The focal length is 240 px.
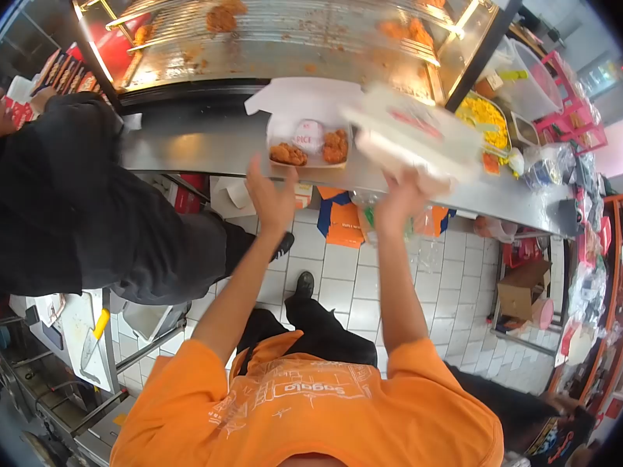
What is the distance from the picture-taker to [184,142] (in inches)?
23.47

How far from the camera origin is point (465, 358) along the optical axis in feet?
4.318

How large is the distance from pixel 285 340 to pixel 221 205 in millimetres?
724

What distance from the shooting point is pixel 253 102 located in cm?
42.5

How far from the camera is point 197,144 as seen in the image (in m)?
0.608

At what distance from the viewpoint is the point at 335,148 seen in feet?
1.641

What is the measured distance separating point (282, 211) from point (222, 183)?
0.653 m

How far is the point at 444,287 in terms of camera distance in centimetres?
138.0

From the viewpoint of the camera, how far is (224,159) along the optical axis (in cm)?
64.3

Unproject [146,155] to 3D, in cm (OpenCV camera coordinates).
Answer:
(-51.7, -24.7, 59.6)

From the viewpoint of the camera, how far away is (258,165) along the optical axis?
0.432 m

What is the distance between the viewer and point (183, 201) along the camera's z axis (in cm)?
92.6

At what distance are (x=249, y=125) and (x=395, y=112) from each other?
0.380 metres

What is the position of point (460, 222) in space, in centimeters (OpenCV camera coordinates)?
(97.4, -7.1, 135.0)

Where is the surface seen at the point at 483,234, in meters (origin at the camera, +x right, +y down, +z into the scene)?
(1.143, 0.004, 1.289)
